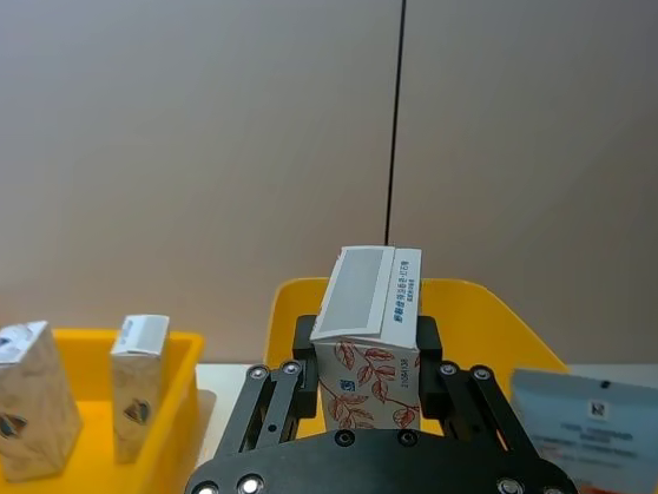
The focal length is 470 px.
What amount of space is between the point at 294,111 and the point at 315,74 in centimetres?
3.9

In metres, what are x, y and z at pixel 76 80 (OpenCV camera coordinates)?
(-0.230, -0.151, 0.420)

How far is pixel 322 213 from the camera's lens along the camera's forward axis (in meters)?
0.469

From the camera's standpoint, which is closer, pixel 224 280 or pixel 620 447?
pixel 620 447

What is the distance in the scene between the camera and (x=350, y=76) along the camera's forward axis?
0.428m

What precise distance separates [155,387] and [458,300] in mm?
285

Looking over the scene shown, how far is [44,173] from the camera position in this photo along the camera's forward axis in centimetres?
44.5

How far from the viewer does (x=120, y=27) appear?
0.408m

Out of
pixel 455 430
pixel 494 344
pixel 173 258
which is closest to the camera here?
pixel 455 430

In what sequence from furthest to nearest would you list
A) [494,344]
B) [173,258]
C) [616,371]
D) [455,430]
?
[616,371], [173,258], [494,344], [455,430]

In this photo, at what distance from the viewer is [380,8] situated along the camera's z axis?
0.411m

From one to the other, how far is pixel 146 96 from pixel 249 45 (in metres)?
0.106

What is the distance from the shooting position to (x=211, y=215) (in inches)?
18.31

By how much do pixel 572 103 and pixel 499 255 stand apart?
16.6 centimetres

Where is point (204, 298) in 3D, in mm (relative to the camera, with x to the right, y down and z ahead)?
(-131, 55, 494)

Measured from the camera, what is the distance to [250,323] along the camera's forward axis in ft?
1.658

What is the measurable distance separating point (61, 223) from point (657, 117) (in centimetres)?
59.9

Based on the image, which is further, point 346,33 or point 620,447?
point 346,33

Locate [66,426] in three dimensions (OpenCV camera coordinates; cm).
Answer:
(-20.9, 14.3, 37.2)

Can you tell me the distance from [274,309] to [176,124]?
0.656ft

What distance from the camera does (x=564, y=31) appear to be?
41.9 cm

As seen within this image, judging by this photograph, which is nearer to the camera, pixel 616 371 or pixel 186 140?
pixel 186 140

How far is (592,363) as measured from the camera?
538mm
